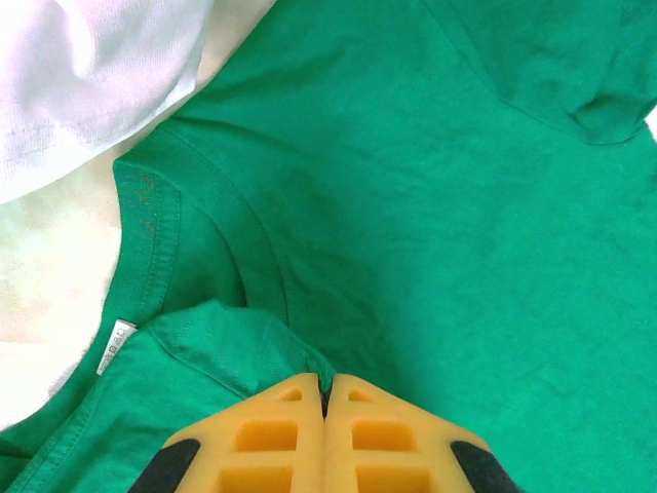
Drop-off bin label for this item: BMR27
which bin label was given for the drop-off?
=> The drop-off bin label is BMR27.
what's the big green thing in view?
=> It's a green shirt with a ribbed-looking round neckline.
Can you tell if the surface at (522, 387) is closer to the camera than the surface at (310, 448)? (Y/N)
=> N
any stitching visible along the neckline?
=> Yes, there are stitch lines running along the neckband.
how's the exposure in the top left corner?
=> Very bright, nearly washed out
